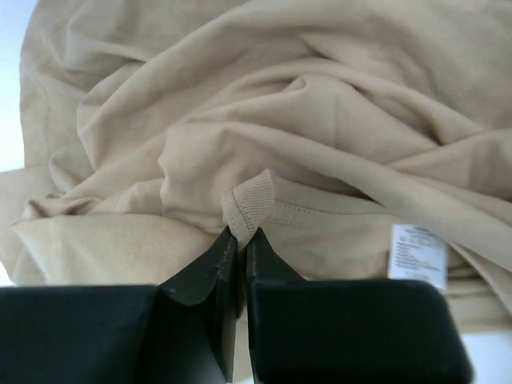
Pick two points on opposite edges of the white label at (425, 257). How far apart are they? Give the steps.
True span ≈ 3.2 cm
Edges: (389, 254), (448, 260)
Span in the image = √((448 - 389)² + (260 - 254)²) = 59 px
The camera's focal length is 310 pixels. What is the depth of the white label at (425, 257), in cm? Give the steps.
Distance = focal length × true span / span in the image = 310 × 3.2 / 59 = 16.8 cm
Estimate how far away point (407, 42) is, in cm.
13.9
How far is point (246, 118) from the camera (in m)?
0.15
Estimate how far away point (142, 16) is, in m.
0.18
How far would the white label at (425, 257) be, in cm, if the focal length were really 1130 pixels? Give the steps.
Distance = focal length × true span / span in the image = 1130 × 3.2 / 59 = 61.3 cm
